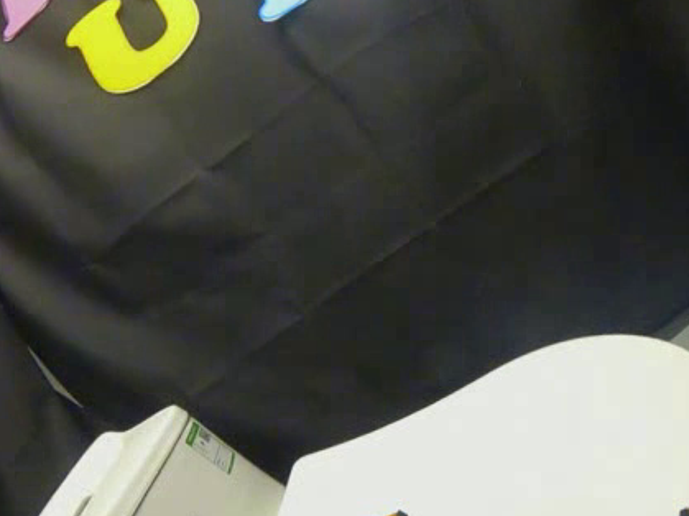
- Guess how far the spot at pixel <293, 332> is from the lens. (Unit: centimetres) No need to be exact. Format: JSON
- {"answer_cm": 113}
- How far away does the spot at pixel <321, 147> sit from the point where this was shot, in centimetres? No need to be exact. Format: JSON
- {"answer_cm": 106}
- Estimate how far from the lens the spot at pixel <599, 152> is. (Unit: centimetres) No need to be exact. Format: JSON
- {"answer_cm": 101}
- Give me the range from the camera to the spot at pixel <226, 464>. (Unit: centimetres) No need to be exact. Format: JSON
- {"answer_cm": 54}
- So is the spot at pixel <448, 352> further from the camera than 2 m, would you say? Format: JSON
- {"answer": false}
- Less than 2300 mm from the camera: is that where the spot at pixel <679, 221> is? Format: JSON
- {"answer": true}
